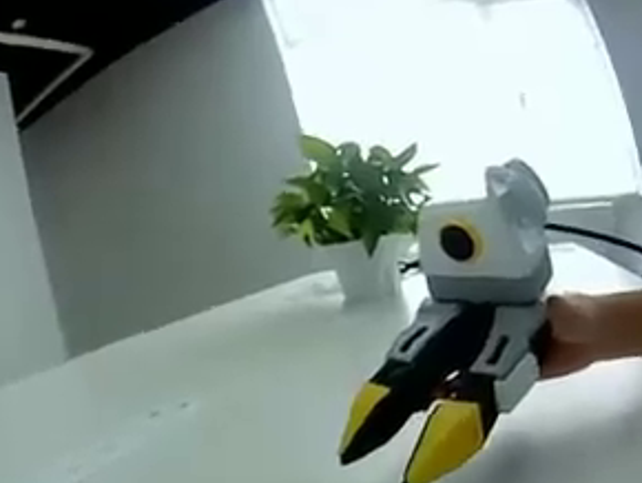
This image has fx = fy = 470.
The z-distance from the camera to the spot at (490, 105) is 2.19 metres.
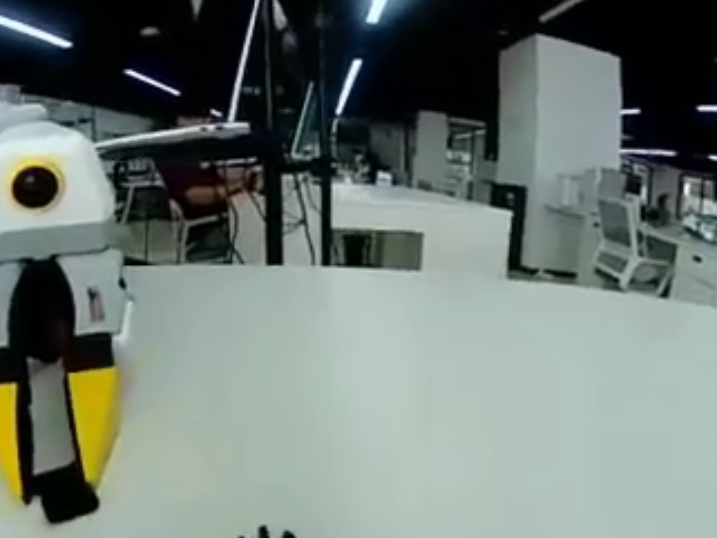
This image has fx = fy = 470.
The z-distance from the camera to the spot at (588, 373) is 0.28 metres.
